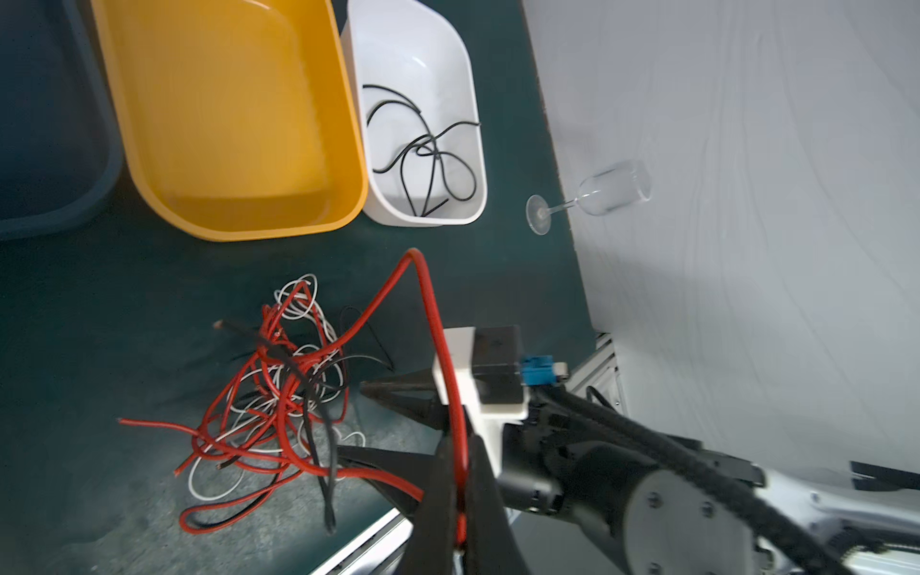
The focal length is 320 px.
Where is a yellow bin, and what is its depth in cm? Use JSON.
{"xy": [228, 80], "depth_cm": 29.3}
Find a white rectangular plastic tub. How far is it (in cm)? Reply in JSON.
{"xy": [404, 49], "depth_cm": 41.0}
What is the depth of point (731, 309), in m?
0.529
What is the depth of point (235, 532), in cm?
26.4
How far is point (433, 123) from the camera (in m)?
0.444
